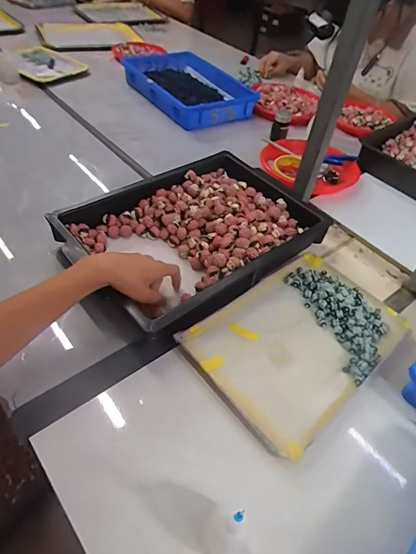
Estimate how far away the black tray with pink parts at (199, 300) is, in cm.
62.5
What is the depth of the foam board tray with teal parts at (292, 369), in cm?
53.1
